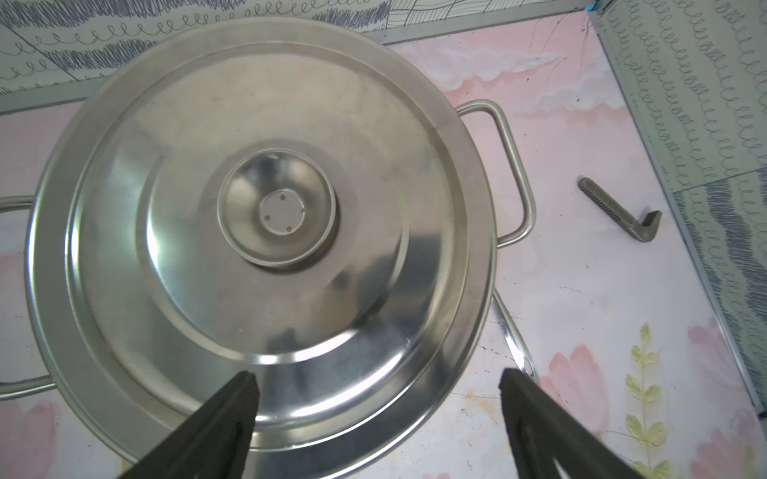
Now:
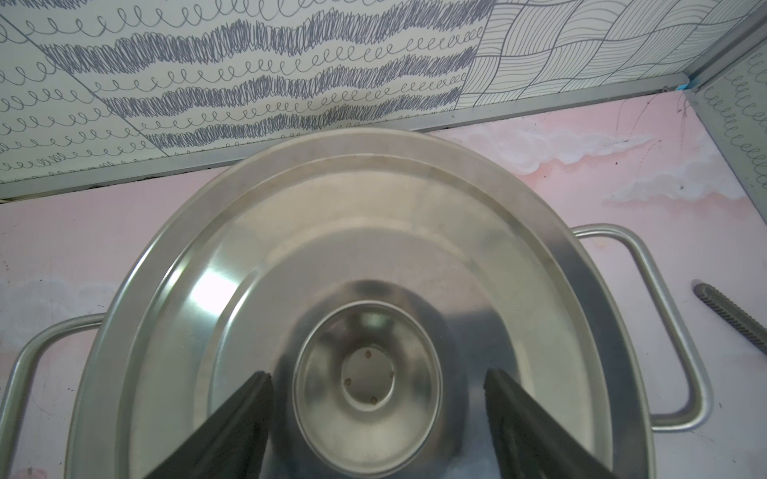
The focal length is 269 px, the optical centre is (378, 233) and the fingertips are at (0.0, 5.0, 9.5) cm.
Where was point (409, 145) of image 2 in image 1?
[316, 34]
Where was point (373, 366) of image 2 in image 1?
[287, 206]
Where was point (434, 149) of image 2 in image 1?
[339, 38]
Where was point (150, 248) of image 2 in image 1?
[73, 130]
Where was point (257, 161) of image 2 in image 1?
[168, 48]
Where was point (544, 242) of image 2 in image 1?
[424, 110]
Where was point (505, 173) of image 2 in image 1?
[401, 61]
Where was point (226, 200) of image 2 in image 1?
[141, 86]
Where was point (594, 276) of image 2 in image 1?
[463, 132]
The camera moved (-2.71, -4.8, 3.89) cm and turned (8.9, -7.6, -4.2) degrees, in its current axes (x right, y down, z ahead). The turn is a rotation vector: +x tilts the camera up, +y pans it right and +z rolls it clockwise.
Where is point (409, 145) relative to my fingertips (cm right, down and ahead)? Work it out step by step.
Match in image 1: (316, 34)
Lens distortion: small, but non-square pixels can throw off triangulation
Depth by eye ≈ 15.9 cm
Right of the camera ≈ 1.8 cm
Down from the camera ≈ -4.9 cm
From the fingertips = (right, down, depth) - fingertips = (1.8, -4.9, 15.9) - (0.0, 5.0, 9.5) = (1.8, -9.9, 6.4) cm
Between the fingers? no
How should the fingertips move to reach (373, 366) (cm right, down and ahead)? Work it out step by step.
Match in image 1: (287, 206)
Lens distortion: small, but non-square pixels can throw off triangulation
Depth by eye ≈ 11.6 cm
Right of the camera ≈ -0.2 cm
Down from the camera ≈ 5.4 cm
From the fingertips = (right, down, depth) - fingertips = (-0.2, 5.4, 11.6) - (0.0, 5.0, 9.5) = (-0.2, 0.4, 2.1) cm
Between the fingers? no
